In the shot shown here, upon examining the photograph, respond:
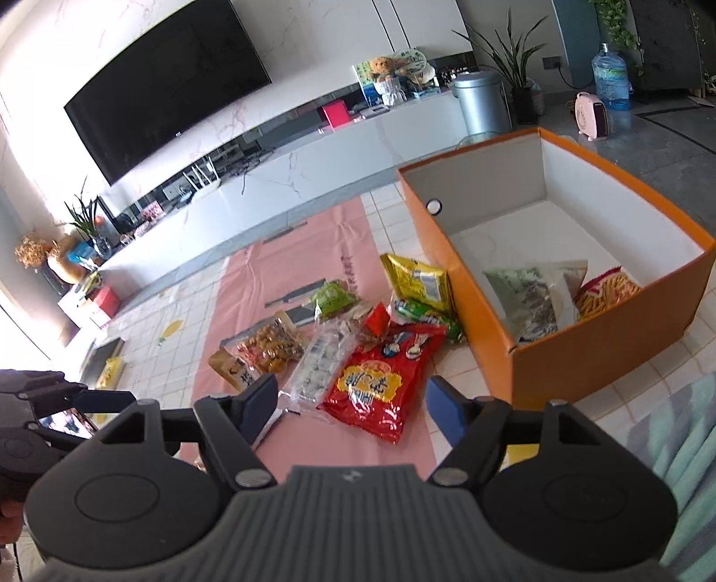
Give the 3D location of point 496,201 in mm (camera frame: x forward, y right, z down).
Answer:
(415, 195, -136)

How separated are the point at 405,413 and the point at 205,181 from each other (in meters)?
1.933

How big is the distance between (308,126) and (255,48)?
1.915 feet

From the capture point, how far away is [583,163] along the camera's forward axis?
0.290 meters

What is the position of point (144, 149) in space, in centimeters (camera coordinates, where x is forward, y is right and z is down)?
(152.4, -121.1, -88.3)

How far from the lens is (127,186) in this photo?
170.9cm

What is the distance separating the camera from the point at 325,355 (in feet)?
1.140

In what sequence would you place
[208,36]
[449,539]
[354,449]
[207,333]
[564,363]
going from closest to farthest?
[449,539]
[564,363]
[354,449]
[207,333]
[208,36]

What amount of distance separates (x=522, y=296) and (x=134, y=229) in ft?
7.604

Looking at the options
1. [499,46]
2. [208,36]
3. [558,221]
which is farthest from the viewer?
[499,46]

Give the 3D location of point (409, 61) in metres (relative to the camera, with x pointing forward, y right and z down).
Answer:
(1.490, 0.307, -1.324)

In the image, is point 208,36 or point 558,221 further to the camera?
point 208,36

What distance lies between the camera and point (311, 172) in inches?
65.78

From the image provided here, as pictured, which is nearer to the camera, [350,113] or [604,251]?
[604,251]

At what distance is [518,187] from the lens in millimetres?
405

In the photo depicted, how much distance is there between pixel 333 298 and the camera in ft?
1.208

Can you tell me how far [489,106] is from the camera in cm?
133.5

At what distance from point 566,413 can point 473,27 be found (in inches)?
86.65

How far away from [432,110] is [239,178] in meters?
1.076

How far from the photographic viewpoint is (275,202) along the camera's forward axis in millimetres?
1741

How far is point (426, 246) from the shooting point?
0.379 meters

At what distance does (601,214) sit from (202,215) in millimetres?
1845

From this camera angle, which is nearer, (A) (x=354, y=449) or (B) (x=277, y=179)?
(A) (x=354, y=449)
